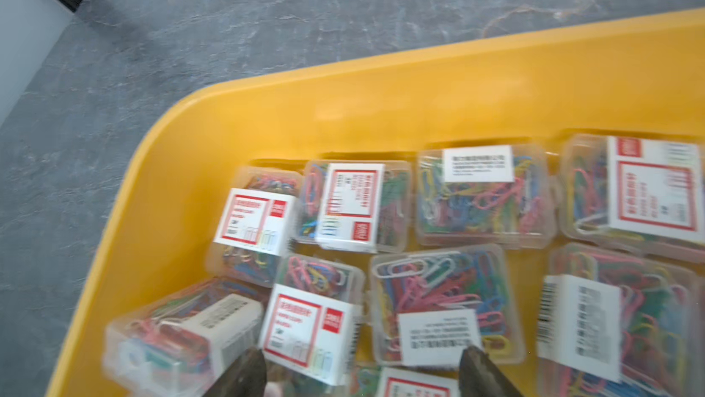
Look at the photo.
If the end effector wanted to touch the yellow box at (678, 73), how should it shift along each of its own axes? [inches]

5.3 in right, 3.1 in up and 2.8 in forward.

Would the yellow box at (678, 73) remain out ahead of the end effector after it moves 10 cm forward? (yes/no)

No.

